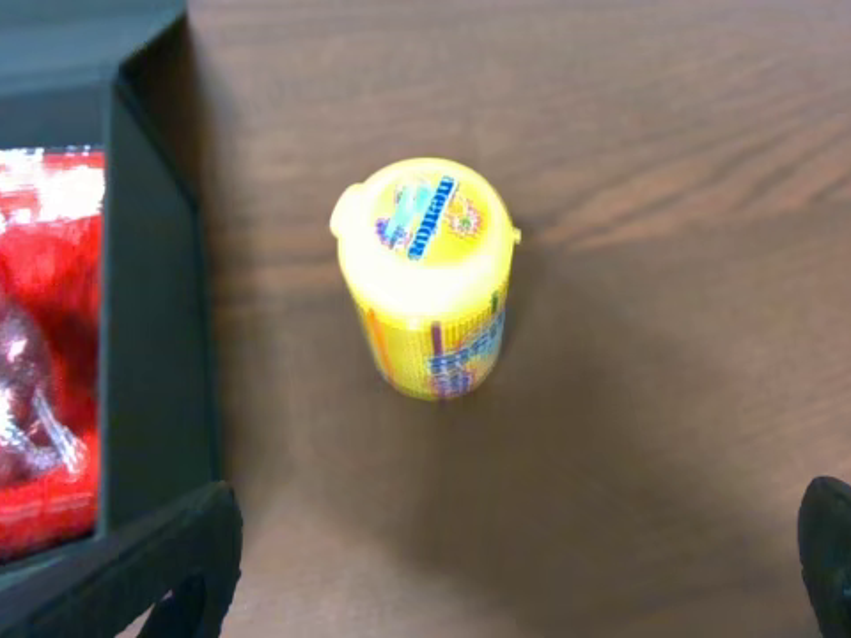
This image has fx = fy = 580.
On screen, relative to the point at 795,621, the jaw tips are higher.
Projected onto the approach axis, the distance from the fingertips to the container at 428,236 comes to 9.9 centimetres.
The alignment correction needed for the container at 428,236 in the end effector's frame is 2.6 centimetres to the left and 2.0 centimetres up.
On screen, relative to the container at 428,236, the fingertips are lower.
